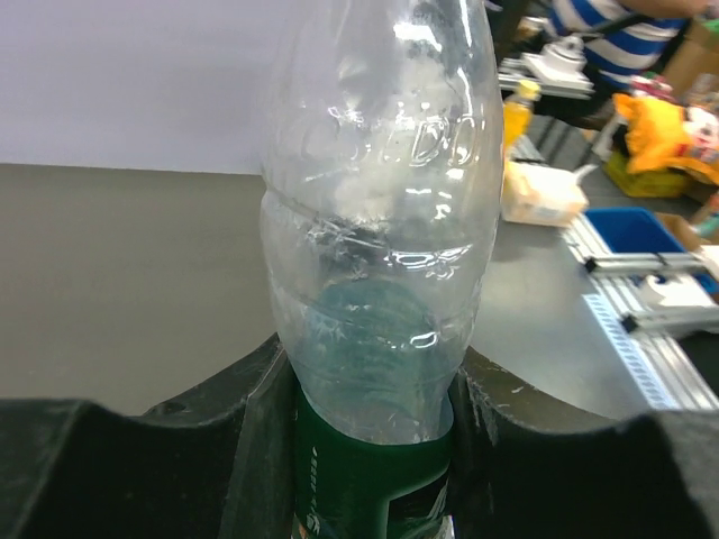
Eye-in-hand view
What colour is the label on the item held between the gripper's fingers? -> Dark green
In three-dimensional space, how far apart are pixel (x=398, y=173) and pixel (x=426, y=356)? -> 0.04 metres
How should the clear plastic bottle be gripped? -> Hold it gently but firmly around its sides, since the thin plastic can dent if squeezed too hard.
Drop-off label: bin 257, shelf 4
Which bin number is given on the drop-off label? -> Bin 257
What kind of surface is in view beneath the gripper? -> It is a smooth, plain grey tabletop.
